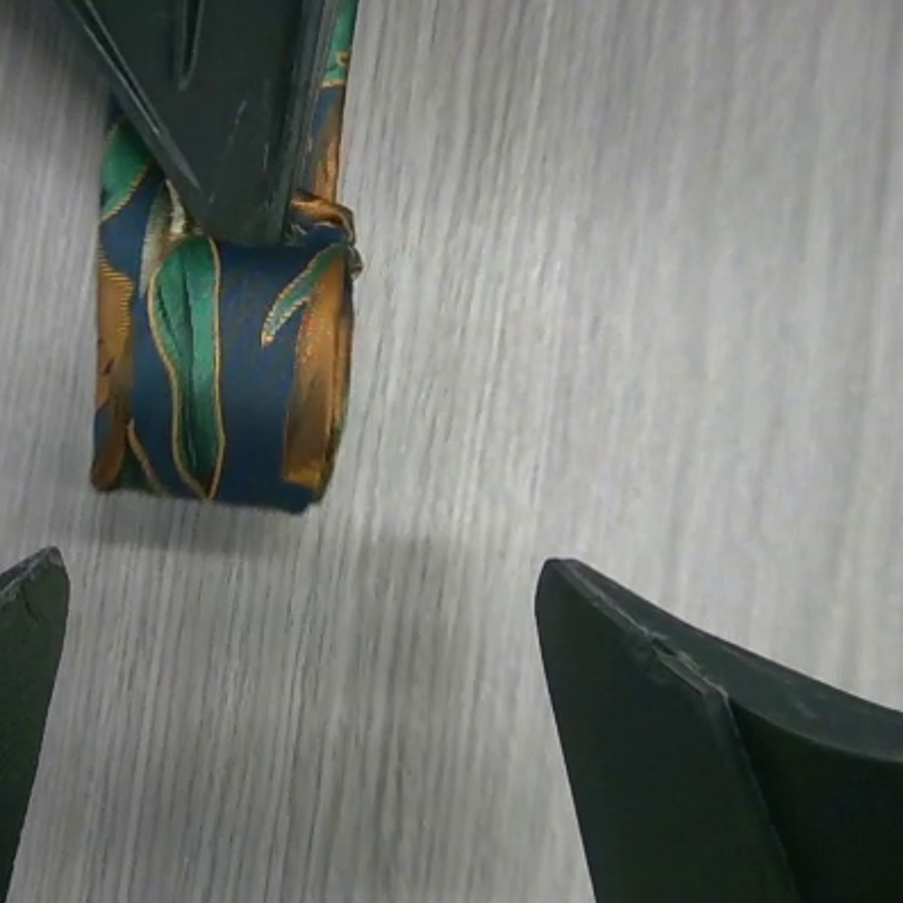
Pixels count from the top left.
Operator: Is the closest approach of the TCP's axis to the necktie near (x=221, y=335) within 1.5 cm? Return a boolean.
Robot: false
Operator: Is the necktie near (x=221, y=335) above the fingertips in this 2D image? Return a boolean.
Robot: true
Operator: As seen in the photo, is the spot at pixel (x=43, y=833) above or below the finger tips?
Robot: below
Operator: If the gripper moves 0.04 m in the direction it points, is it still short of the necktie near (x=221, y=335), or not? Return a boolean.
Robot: false
